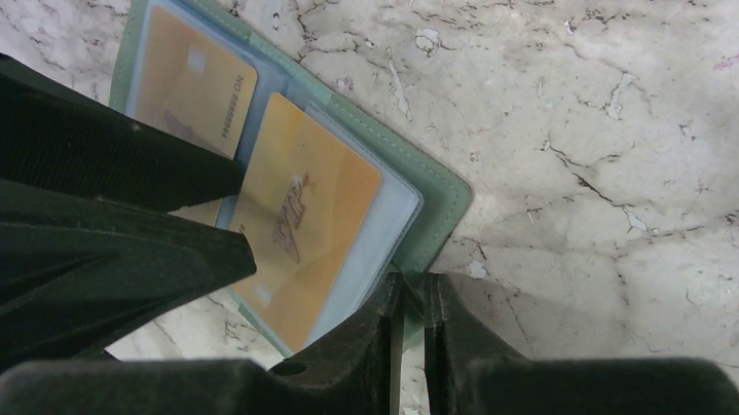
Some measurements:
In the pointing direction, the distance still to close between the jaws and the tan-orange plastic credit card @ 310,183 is 2.9 cm.
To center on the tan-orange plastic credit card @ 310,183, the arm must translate left.
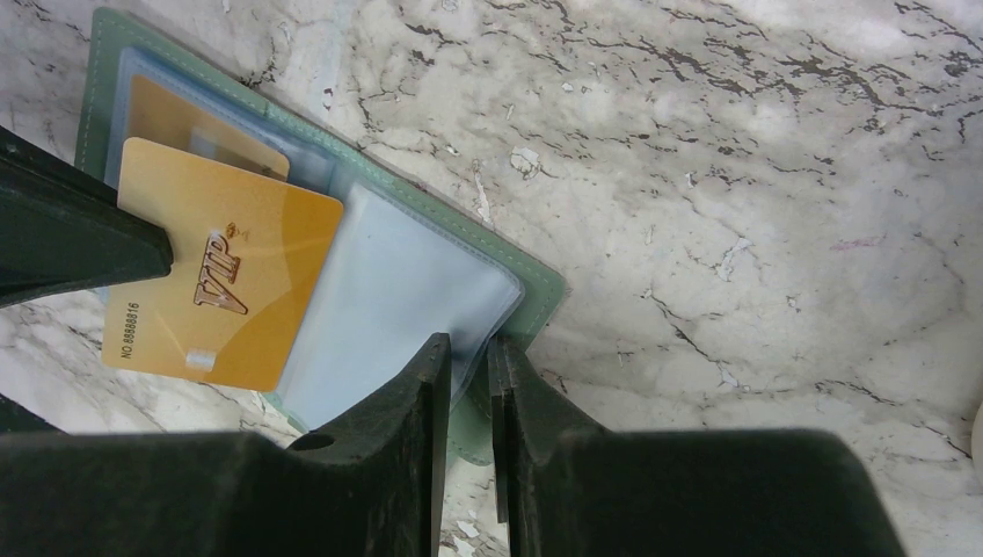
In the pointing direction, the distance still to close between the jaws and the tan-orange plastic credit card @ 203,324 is 1.0 cm.
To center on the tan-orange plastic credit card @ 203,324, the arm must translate left.
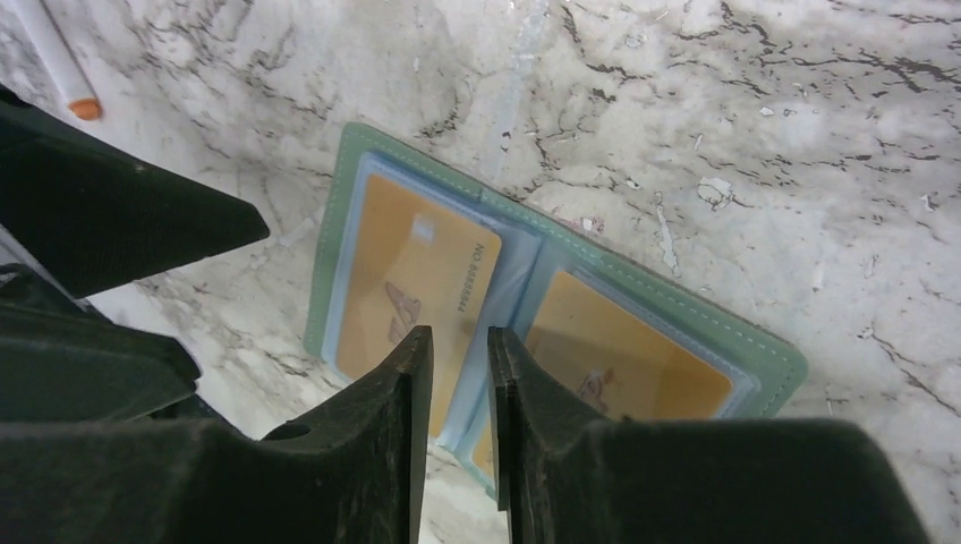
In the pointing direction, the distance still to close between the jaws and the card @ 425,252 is 3.0 cm.
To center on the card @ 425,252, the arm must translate left.
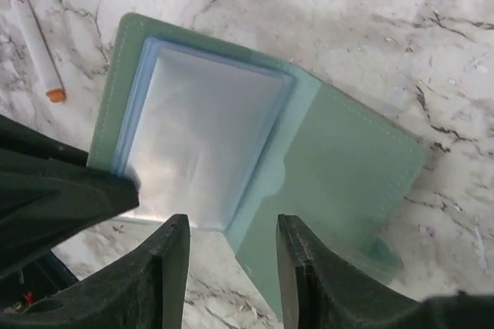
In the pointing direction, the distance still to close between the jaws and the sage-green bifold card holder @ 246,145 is 6.1 cm.
